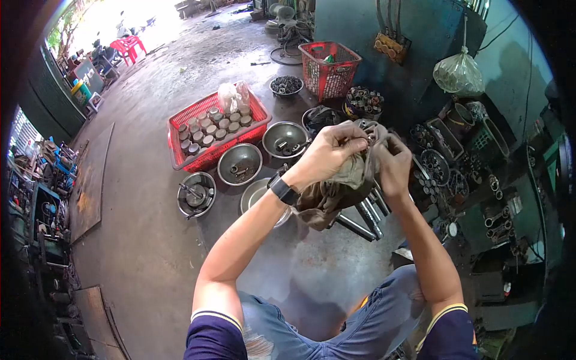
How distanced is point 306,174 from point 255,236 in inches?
4.76

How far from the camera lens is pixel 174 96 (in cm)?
106.3

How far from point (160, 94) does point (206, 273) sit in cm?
151.2

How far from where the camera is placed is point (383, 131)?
253mm

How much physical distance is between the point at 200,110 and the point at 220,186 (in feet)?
1.482

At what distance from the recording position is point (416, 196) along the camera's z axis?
2.216 feet

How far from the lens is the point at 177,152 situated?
0.735m

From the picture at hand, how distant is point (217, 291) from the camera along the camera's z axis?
233 millimetres

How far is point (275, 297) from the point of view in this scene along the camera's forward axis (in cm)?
57.5

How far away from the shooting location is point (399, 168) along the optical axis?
25.0 cm

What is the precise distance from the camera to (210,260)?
261mm

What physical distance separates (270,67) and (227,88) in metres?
0.560

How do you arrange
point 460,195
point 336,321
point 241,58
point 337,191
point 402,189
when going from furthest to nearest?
point 241,58 > point 460,195 > point 336,321 > point 337,191 > point 402,189

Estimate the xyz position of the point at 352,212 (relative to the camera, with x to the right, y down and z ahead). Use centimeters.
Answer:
(24.5, 12.3, 69.0)

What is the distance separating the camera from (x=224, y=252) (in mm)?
258

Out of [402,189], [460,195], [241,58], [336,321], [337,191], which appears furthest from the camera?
[241,58]

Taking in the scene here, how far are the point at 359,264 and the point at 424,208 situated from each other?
0.389m

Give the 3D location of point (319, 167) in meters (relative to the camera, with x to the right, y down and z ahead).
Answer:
(0.041, -0.020, 0.255)

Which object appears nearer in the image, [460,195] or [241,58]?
[460,195]

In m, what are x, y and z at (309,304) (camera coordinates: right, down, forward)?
(0.069, 0.443, 0.553)

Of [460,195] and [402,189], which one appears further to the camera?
[460,195]

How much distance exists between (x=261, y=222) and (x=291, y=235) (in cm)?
43.5

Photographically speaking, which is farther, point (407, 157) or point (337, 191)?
point (337, 191)
